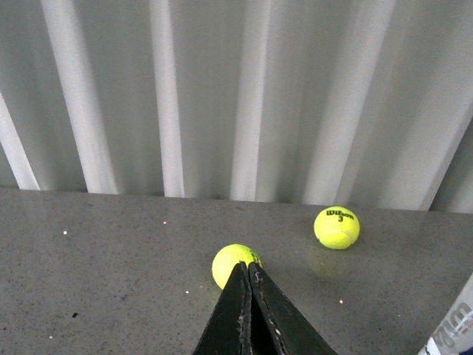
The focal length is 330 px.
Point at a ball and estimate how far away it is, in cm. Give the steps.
Position in the image: (337, 227)
Opposite edges: (314, 228), (359, 228)
Span in the image = 359 - 314 = 45 px
Real span ~ 6.9 cm
Depth = focal length * real span / span in the image = 330 * 6.9 / 45 = 50.6 cm
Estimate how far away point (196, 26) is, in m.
0.481
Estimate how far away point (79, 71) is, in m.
0.517
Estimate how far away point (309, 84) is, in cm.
53.4
